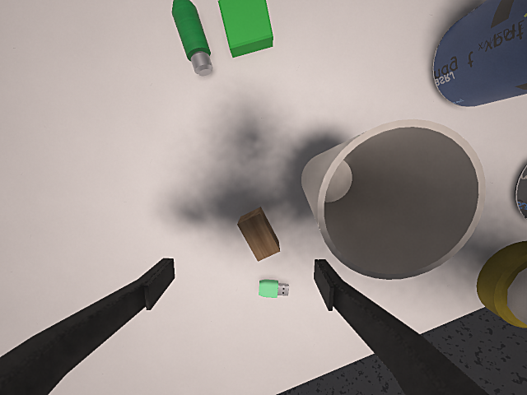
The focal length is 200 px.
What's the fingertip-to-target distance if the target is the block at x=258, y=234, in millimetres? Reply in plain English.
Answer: Around 56 mm to the block at x=258, y=234.
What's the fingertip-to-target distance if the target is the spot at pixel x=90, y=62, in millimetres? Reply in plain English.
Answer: Around 228 mm to the spot at pixel x=90, y=62.
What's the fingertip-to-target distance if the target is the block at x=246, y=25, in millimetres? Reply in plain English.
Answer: Around 184 mm to the block at x=246, y=25.
